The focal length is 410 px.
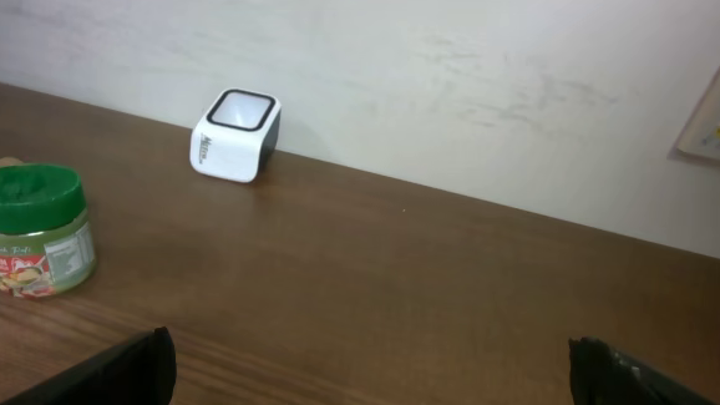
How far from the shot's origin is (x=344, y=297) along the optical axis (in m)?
0.374

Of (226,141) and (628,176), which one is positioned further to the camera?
(628,176)

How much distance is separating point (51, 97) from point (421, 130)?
0.610m

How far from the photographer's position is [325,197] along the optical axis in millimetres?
542

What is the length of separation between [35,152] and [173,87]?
214 millimetres

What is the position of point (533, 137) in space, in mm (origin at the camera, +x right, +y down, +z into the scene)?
(250, -93, 577)

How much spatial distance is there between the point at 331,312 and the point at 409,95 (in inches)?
13.93

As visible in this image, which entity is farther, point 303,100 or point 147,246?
point 303,100

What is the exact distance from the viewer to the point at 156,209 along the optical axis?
44.3 centimetres

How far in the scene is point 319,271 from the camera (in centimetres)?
40.2

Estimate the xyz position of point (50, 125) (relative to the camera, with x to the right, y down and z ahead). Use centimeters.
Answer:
(-44.4, -11.1, 58.2)

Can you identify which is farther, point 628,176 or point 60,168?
point 628,176

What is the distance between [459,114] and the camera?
0.582 m

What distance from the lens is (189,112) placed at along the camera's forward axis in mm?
658

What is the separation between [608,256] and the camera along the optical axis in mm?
541

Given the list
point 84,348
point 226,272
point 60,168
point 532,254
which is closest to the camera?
point 84,348

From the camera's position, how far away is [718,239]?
589mm

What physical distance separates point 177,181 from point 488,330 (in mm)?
401

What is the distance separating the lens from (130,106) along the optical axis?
2.206ft

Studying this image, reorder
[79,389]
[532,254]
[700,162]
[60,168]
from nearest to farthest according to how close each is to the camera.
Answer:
[79,389] < [60,168] < [532,254] < [700,162]

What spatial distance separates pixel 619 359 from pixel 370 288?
0.321 meters

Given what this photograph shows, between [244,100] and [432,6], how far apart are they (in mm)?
282

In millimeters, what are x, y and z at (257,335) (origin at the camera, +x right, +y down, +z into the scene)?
(-80, 105, 315)
